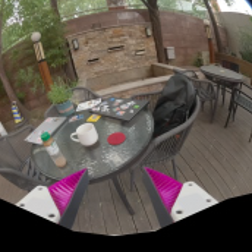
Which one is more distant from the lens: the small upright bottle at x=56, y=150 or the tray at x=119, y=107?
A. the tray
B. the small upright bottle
A.

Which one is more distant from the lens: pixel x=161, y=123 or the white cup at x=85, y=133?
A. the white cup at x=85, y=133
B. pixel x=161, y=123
B.

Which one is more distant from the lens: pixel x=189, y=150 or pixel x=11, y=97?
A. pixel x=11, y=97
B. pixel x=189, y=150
A.

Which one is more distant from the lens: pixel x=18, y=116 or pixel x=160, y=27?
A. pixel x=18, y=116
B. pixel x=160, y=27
B.

